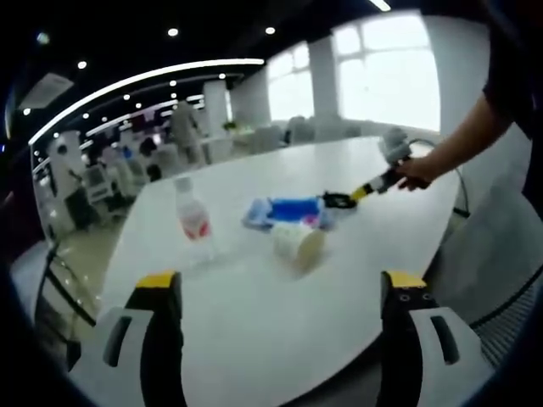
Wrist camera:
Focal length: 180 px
Could you tell me the width of the white paper cup at (299, 243)? (Unit: m)
~0.09 meters
Can you tell how far the bottle at (193, 215) is from the camera? (Unit: m)
~0.29 meters
How far apart are the white paper cup at (299, 243) and the bottle at (193, 215) in real space, point to point? (Unit: m)
~0.19 meters
